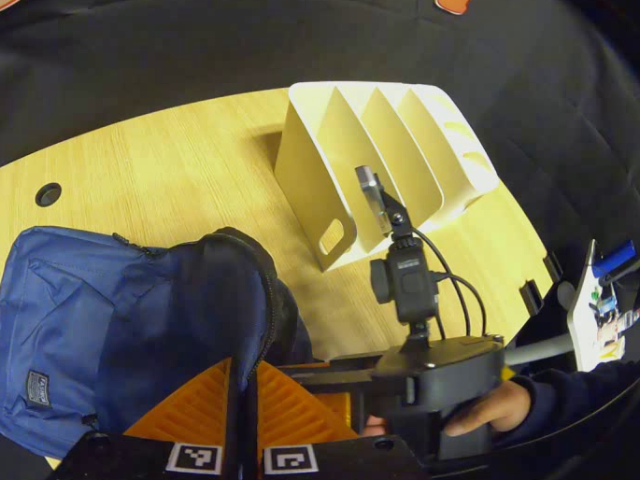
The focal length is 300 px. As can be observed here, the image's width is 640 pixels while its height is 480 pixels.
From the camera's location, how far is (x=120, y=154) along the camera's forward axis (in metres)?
0.446

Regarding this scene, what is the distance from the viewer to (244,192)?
1.619ft

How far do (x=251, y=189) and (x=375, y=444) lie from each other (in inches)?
19.04

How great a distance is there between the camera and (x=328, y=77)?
559 mm

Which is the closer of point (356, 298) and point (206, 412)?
point (206, 412)

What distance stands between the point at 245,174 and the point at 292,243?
0.562 feet

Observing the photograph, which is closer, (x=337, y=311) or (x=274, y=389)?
(x=274, y=389)

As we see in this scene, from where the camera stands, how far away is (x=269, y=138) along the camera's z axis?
0.565 meters

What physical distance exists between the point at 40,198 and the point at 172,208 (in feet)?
0.868

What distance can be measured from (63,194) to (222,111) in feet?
1.276

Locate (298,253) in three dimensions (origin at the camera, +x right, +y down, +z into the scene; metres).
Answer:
(-0.033, 0.024, 0.467)

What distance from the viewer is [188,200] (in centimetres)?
44.8

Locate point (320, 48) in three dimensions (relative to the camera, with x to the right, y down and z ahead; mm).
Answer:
(32, -410, 463)

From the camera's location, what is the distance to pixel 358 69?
1.785 feet

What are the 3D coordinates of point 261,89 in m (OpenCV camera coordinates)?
(-0.103, -0.363, 0.550)

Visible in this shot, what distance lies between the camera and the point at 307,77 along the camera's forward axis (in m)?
0.547

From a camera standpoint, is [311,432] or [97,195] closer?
[311,432]

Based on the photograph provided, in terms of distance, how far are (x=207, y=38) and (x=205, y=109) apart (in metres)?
0.212

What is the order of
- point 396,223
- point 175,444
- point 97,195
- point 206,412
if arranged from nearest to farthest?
point 175,444 → point 206,412 → point 396,223 → point 97,195

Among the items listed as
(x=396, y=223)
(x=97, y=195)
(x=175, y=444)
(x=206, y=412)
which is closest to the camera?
(x=175, y=444)

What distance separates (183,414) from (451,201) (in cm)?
52.7

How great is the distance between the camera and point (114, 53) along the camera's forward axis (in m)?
0.326

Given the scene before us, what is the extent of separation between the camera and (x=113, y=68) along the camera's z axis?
357 millimetres
